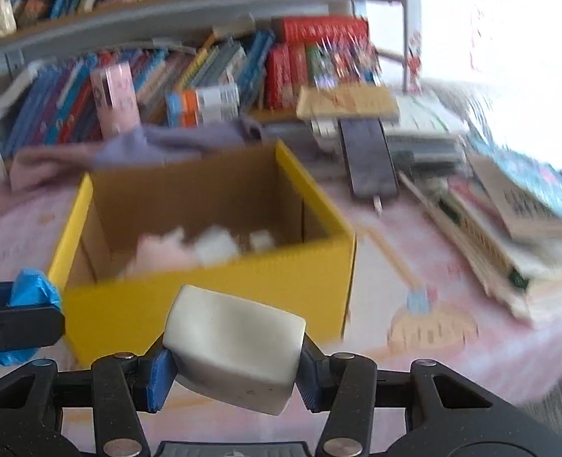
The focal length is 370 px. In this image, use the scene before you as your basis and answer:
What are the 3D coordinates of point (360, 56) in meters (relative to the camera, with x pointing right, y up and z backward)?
(0.188, 0.389, -0.782)

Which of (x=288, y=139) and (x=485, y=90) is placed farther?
(x=485, y=90)

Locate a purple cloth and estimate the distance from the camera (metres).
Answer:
(164, 144), 0.668 metres

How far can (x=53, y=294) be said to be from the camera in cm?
13.9

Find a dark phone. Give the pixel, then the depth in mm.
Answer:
[368,156], 577 mm

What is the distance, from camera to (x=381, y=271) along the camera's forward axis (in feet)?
1.42

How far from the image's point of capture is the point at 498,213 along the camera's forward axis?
1.428 ft

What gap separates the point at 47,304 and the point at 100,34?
890 mm

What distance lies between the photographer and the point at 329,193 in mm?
590

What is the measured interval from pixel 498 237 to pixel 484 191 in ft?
0.30

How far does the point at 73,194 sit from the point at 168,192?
30.3 centimetres

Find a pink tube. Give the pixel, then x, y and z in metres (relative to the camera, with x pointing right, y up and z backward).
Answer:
[114, 98], at (-0.315, 0.257, -0.646)

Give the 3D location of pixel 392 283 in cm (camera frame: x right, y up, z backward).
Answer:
(12.9, -6.1, -41.4)

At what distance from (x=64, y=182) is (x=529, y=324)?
797mm

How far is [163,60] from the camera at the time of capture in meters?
0.72

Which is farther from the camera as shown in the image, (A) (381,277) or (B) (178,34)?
(B) (178,34)

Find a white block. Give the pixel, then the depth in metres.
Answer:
(235,347), 0.120 metres

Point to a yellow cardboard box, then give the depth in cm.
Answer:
(127, 313), 25.8 cm

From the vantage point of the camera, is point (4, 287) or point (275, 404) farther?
point (4, 287)

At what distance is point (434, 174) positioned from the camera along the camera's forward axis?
589 mm

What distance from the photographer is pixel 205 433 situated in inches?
10.53

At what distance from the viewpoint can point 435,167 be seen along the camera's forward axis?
24.42 inches
